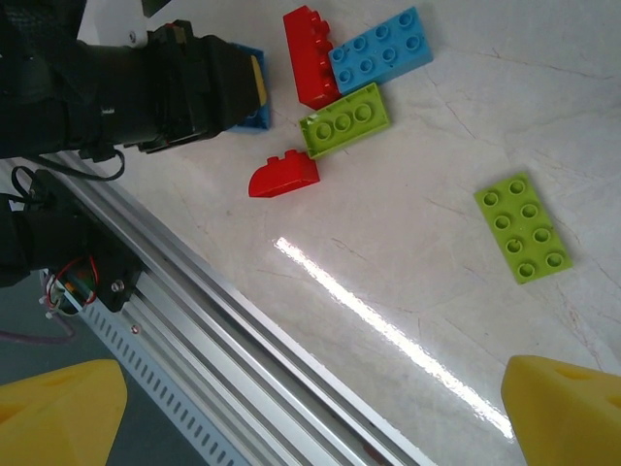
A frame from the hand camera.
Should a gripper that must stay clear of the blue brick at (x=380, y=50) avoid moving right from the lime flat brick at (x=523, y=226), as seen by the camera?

no

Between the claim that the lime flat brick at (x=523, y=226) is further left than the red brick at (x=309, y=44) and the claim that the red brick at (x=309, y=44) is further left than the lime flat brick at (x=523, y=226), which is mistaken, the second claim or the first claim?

the first claim

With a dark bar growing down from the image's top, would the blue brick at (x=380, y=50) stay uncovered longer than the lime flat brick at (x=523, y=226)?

no

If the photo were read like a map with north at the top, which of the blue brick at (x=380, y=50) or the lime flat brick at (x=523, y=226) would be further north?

the blue brick

